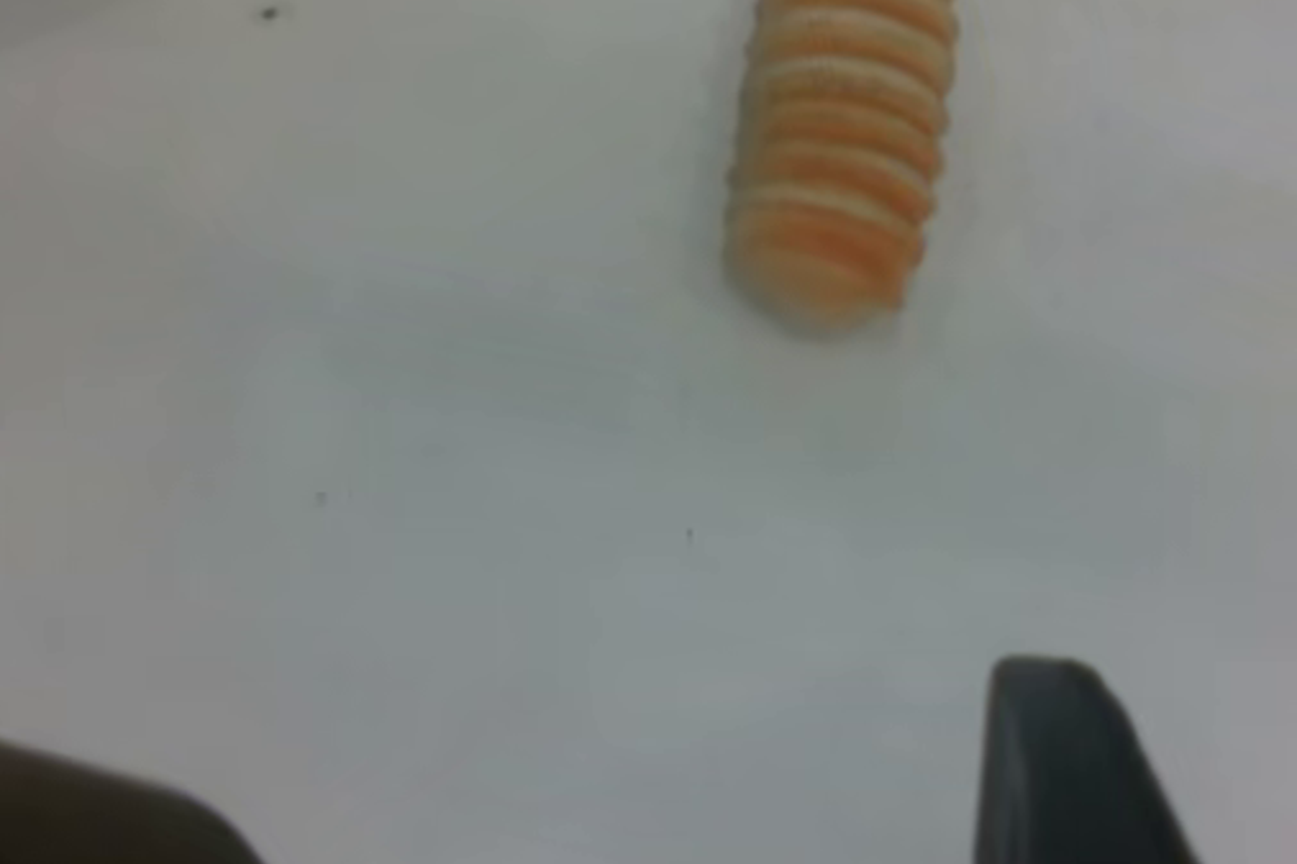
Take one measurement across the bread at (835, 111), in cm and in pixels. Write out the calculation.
Physical span ≈ 6.1 cm
Endpoints: (744, 97), (944, 128)
Span in the image = √((944 − 744)² + (128 − 97)²) = 202 px
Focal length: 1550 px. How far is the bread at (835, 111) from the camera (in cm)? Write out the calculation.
Depth = focal length × physical span / span in the image = 1550 × 6.1 / 202 = 46.8 cm
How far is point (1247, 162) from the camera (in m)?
0.50
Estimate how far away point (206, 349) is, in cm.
46.4
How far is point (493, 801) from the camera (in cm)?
41.2
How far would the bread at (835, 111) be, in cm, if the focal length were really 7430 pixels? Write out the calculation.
Depth = focal length × physical span / span in the image = 7430 × 6.1 / 202 = 224.4 cm
